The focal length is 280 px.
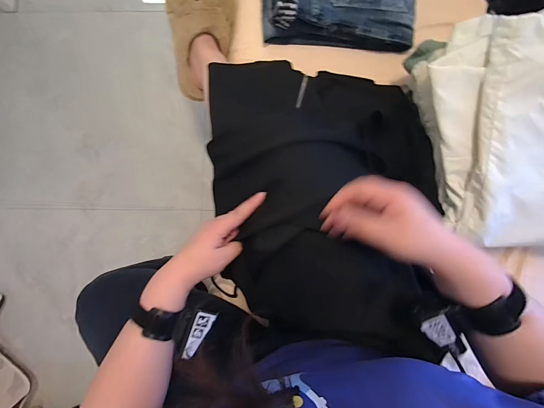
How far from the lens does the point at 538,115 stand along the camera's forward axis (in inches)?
15.61

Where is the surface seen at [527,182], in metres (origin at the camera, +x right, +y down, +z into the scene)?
(0.384, -0.032, 0.417)

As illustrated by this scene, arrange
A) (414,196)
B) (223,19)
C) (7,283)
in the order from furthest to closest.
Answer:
1. (7,283)
2. (223,19)
3. (414,196)

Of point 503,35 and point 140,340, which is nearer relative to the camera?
point 140,340

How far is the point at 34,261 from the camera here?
1.013 metres

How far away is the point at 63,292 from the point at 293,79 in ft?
3.463

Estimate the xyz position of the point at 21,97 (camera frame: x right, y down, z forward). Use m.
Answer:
(-1.003, -0.428, 1.115)

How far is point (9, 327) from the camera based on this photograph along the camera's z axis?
1.000 metres

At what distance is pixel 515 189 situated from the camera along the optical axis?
42.1 cm

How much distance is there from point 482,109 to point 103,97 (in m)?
1.239

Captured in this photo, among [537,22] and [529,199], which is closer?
[537,22]

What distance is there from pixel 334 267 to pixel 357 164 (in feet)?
0.537

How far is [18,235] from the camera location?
1.045m

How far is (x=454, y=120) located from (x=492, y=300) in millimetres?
278

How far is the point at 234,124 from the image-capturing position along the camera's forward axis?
0.435 m

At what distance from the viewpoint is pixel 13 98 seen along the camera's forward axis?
1117 mm

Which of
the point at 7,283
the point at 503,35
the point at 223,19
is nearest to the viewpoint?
the point at 503,35

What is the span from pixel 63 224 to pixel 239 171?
3.162 feet

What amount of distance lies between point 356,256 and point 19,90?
144.2cm

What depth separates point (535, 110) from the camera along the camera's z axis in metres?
0.396

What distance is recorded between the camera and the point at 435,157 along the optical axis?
0.461 metres

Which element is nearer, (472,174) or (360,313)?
(360,313)

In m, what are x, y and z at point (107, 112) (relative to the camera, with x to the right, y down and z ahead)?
(-0.660, -0.368, 1.116)
